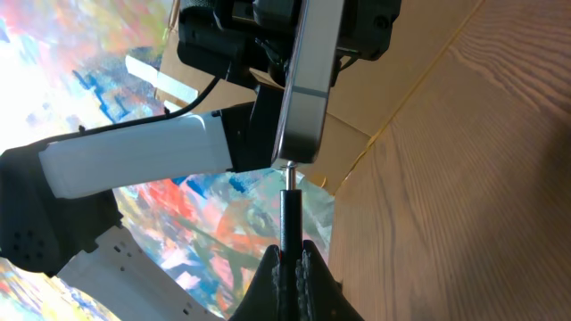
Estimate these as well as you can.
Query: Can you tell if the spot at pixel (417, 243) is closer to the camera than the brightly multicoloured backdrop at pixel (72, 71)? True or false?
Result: True
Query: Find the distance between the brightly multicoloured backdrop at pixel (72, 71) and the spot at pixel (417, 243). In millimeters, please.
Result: 1024 mm
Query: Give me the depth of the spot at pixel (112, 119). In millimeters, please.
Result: 922 mm
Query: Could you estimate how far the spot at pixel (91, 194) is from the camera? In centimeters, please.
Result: 28.6 cm
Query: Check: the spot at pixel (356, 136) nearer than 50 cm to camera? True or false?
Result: False
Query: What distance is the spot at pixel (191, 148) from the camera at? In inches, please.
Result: 10.2 in
